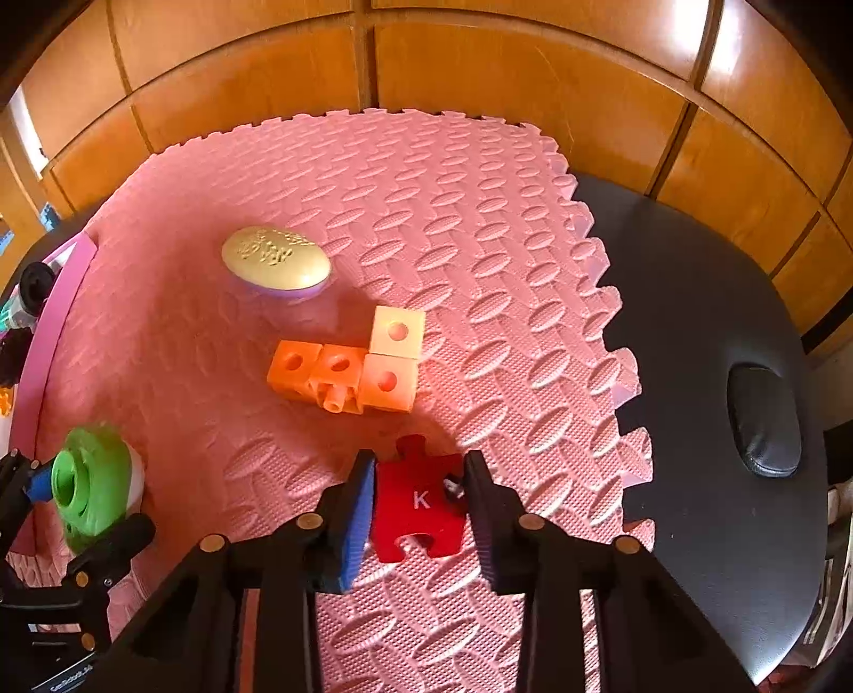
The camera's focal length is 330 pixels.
(1) To push the cream oval soap off the farther of the photo's left and right edges, which side of it do I poke, right or left?
Solution: left
(2) If the cream oval soap were slid sideways to the nearer side edge of the photo, which edge would it reach, right or left?
Solution: left
